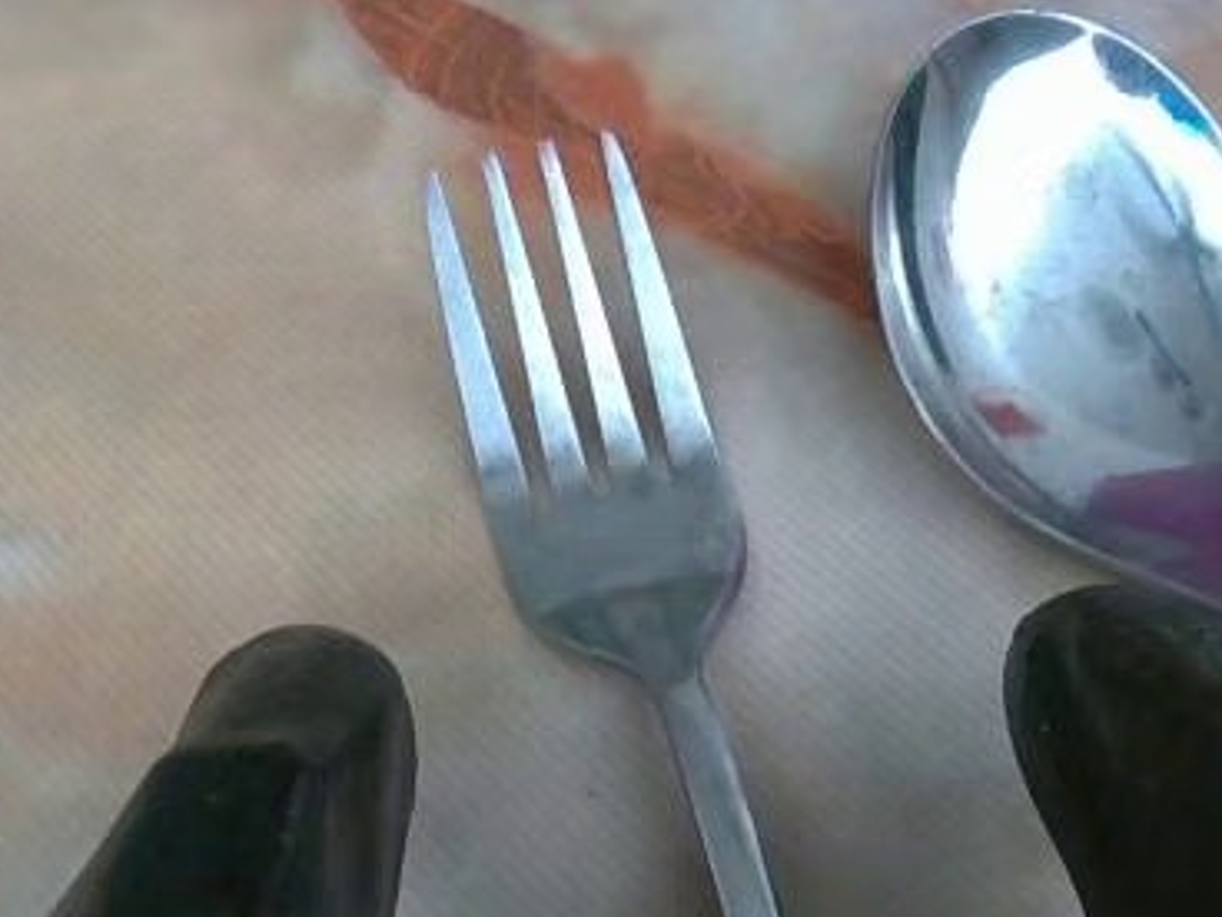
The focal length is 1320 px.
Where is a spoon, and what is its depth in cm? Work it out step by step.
Pixel: (1090, 264)
Edges: (1073, 18), (1104, 562)
Span in the image = √((1104 - 1073)² + (562 - 18)²) = 545 px
Real span ≈ 5.6 cm
Depth = focal length · real span / span in the image = 1320 · 5.6 / 545 = 13.6 cm
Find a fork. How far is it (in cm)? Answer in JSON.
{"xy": [642, 563], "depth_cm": 12.5}
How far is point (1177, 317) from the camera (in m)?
0.126
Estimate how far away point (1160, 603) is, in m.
0.093
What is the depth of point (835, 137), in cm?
15.2
